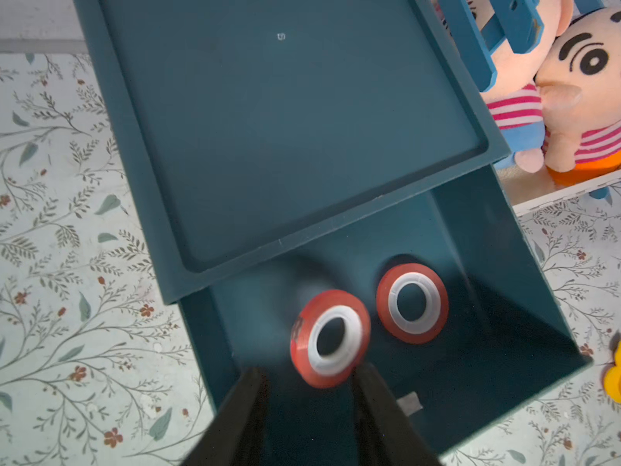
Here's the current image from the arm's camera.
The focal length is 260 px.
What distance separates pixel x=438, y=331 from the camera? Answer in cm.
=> The camera is separated from pixel x=438, y=331 by 18.0 centimeters.
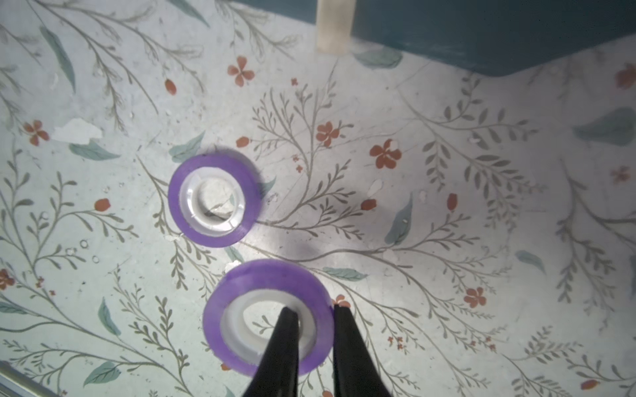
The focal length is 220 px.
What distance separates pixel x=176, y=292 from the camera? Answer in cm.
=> The camera is separated from pixel x=176, y=292 by 15.4 centimeters.
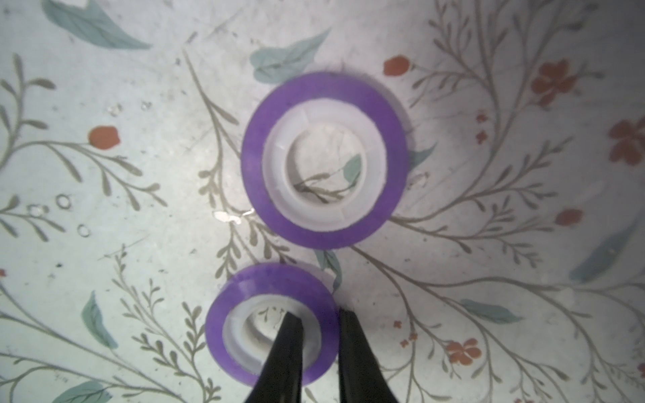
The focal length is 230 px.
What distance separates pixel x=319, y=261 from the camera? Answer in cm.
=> The camera is separated from pixel x=319, y=261 by 9.1 centimeters.
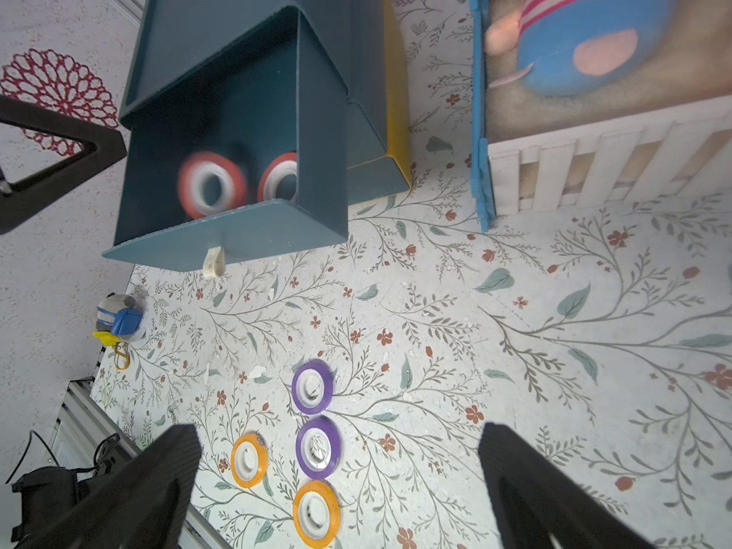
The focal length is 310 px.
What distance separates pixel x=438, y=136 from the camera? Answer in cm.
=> The camera is separated from pixel x=438, y=136 by 36.6 centimeters.
